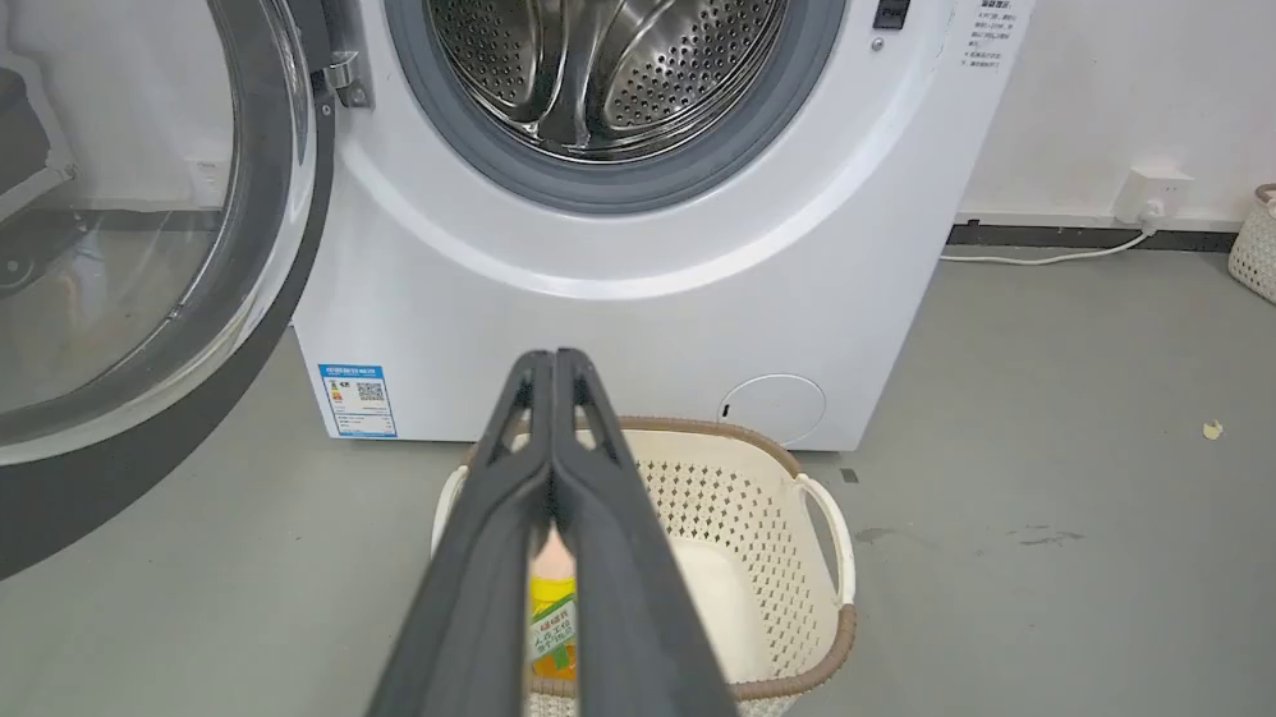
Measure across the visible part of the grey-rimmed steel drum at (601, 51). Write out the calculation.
True size ≈ 33.3 cm
Endpoints: (396, 51), (829, 51)
Size in pixels = 829 − 396 = 433 px
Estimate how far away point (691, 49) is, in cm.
80.9
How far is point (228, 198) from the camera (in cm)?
38.7
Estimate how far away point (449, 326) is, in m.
0.616
